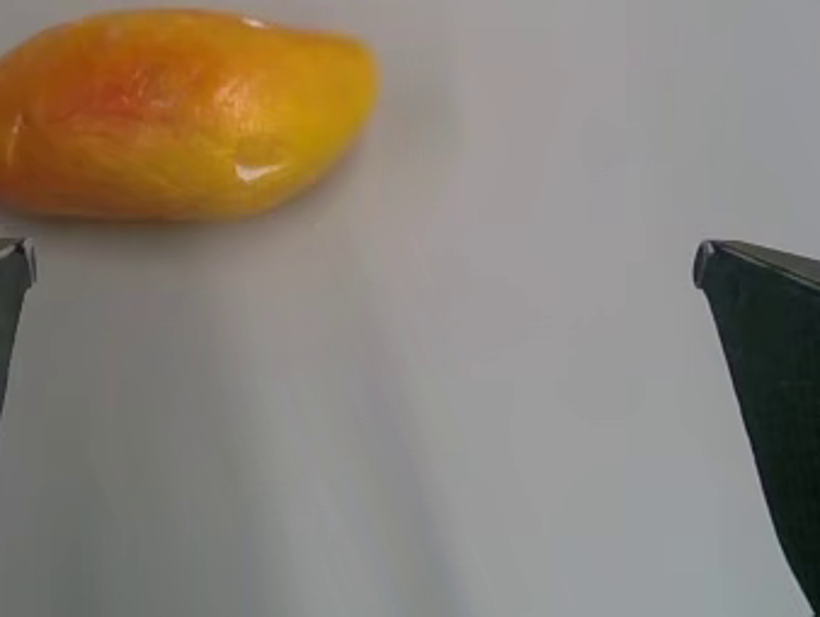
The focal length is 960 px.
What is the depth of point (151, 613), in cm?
21.3
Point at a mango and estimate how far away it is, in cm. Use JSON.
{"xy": [129, 112], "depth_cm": 22.2}
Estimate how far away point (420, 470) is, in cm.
22.3
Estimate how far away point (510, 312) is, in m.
0.24
